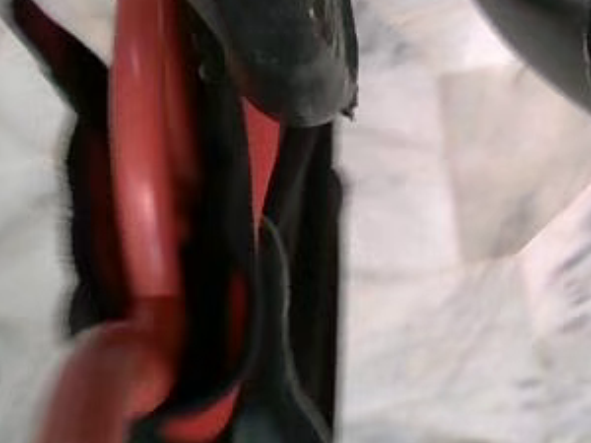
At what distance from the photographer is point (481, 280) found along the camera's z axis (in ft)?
3.727

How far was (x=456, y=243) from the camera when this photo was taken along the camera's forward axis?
1081 mm

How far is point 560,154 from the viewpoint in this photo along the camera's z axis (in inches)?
39.05

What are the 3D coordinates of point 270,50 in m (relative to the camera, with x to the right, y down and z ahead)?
(-0.002, -0.016, 0.075)

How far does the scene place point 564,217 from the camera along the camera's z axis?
1064mm

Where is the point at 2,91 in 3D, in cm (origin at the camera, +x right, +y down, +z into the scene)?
(-32.3, -14.6, 91.7)

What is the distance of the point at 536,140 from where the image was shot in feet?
3.190

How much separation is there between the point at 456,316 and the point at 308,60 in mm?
1139

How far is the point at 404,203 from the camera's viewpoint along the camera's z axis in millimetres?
1029

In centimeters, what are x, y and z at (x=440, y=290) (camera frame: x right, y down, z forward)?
(21.2, 10.1, 114.2)

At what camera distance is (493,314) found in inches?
46.66

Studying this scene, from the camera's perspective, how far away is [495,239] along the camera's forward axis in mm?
1081

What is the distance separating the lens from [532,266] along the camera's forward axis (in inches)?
44.35
